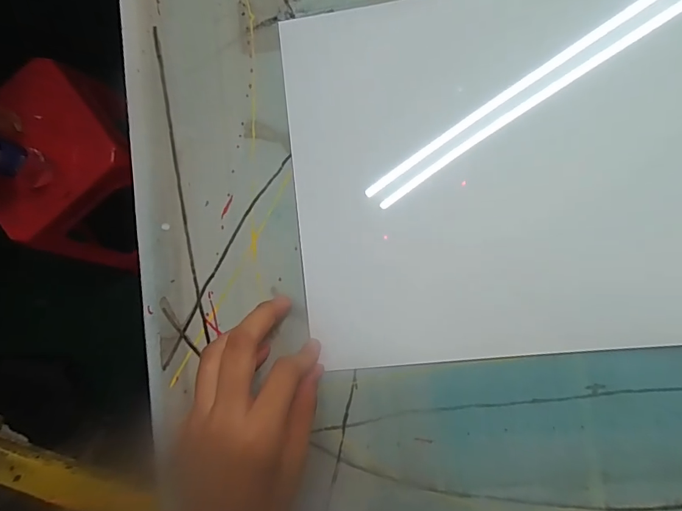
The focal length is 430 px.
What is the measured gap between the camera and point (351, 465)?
0.291m

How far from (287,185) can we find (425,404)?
6.96 inches

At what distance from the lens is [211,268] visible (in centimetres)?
30.0

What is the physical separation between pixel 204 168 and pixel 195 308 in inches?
4.00

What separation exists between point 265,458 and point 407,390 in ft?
0.355

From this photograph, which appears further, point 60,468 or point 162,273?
point 60,468

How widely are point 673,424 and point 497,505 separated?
0.119m

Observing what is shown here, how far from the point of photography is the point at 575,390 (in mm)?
283

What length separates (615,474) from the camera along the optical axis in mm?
279

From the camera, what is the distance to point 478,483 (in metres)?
0.284

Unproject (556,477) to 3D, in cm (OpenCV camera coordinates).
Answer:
(13.6, 14.2, 28.3)

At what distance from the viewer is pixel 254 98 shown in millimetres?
303

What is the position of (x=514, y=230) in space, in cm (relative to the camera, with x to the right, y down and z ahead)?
(12.2, -1.7, 31.3)

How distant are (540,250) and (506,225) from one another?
2.8 cm

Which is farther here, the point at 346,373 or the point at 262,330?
the point at 346,373

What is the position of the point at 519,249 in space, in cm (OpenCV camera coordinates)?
(12.6, -0.5, 31.4)

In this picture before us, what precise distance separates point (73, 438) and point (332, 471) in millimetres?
1117

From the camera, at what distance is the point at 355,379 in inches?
11.50

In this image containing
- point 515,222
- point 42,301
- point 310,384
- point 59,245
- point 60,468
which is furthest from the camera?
point 42,301

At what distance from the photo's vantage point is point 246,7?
0.304m

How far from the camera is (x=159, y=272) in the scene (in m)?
0.300

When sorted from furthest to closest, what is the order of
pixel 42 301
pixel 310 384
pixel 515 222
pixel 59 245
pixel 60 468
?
pixel 42 301, pixel 59 245, pixel 60 468, pixel 515 222, pixel 310 384

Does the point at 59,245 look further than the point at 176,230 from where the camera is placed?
Yes
